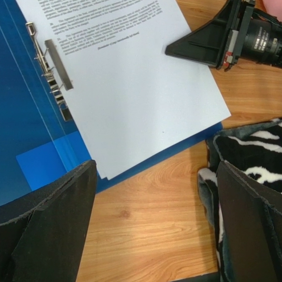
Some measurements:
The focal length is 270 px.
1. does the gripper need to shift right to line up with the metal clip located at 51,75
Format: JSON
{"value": false}
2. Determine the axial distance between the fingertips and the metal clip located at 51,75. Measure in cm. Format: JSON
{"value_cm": 21.4}
